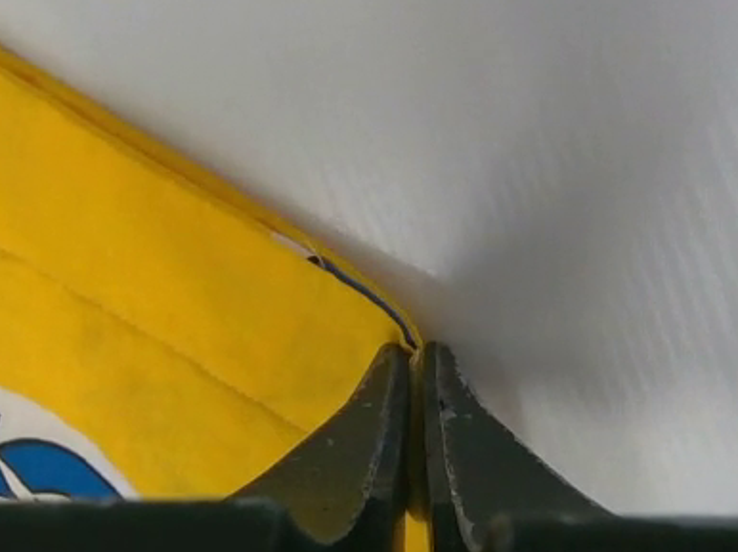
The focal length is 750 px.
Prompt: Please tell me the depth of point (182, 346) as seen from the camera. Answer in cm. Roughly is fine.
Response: 16

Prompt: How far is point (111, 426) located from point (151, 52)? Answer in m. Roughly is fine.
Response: 0.08

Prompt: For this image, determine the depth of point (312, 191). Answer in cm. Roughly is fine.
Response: 14

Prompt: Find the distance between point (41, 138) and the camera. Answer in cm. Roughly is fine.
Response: 16

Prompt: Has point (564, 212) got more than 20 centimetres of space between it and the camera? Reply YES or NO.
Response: NO.

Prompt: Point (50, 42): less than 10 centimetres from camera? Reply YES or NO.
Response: NO.

